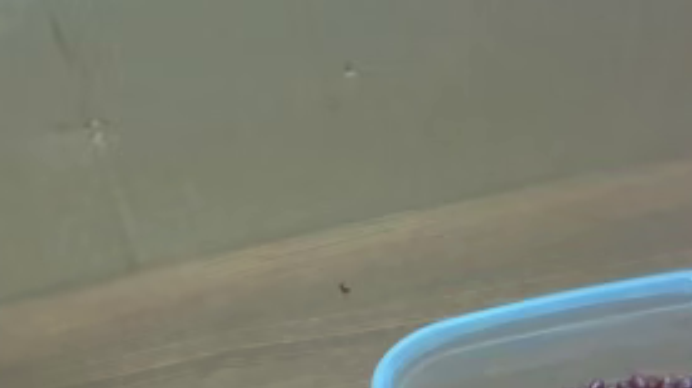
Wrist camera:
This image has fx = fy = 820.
point column 552, row 148 depth estimate	0.62 m.
camera range to point column 615, row 351	0.34 m.
further back: point column 440, row 379 or point column 282, row 351	Point column 282, row 351.
point column 490, row 26 depth from viewpoint	0.59 m.
depth reading for point column 191, row 296	0.57 m.
point column 490, row 26–point column 552, row 148 distance	0.10 m.
measured depth of point column 507, row 286	0.50 m.
